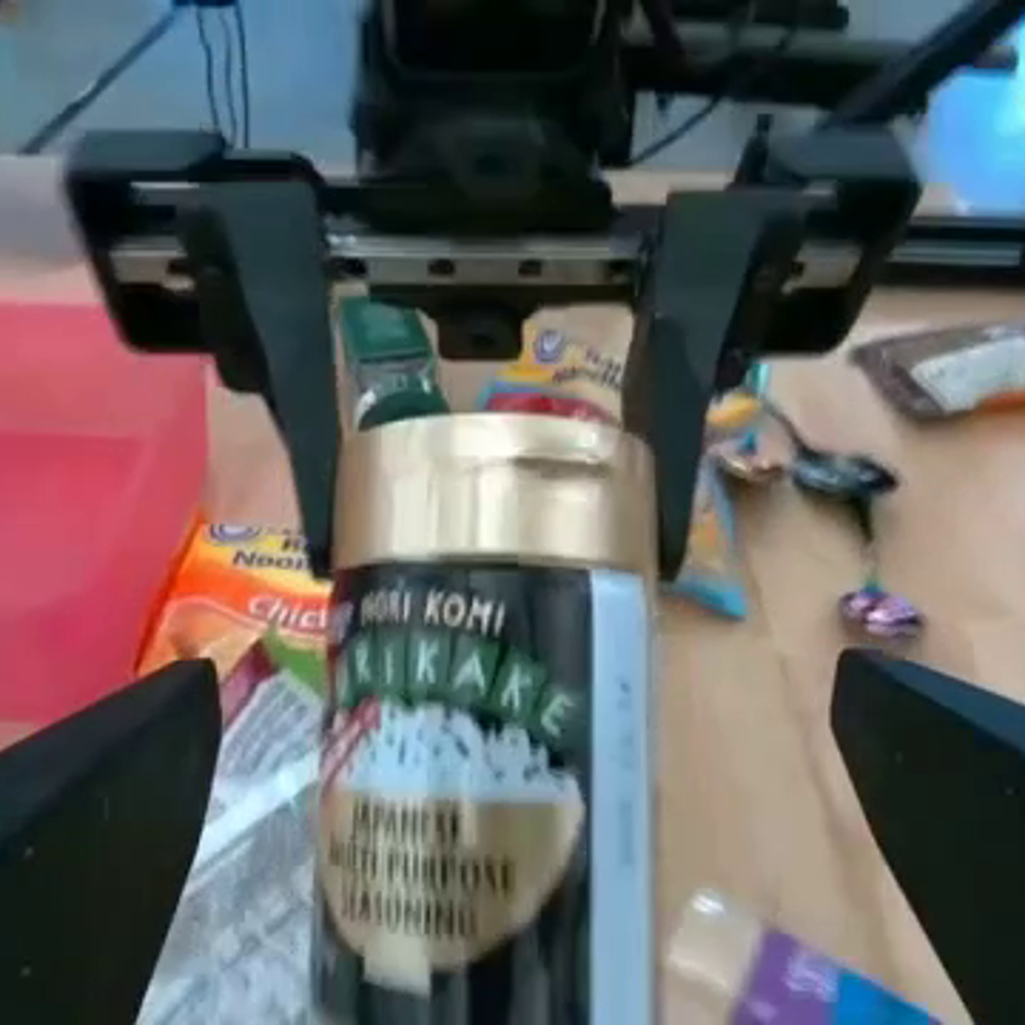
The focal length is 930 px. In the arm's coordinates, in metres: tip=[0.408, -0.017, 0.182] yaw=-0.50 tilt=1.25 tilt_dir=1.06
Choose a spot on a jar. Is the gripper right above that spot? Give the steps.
Jar: pixel (471, 770)
Going straight down, the gripper lands at: (499, 856)
Offset right in the image ≈ -0.004 m
Offset up in the image ≈ 0.010 m
Image right, in the arm's axes = (cos(yaw), sin(yaw)) = (cos(-0.50), sin(-0.50)) = (0.878, -0.479)
Image up, in the arm's axes = (-sin(yaw), cos(yaw)) = (0.479, 0.878)
Move = offset right × image right + offset up × image up = -0.004 × (0.878, -0.479) + 0.010 × (0.479, 0.878) = (0.001, 0.011) m
Goal = tip + move = (0.408, -0.017) + (0.001, 0.011) = (0.409, -0.006) m
Length of the move = √(0.001² + 0.011²) = 0.011 m
Lined up (within 0.02 m)? 0.011 < 0.02, so yes
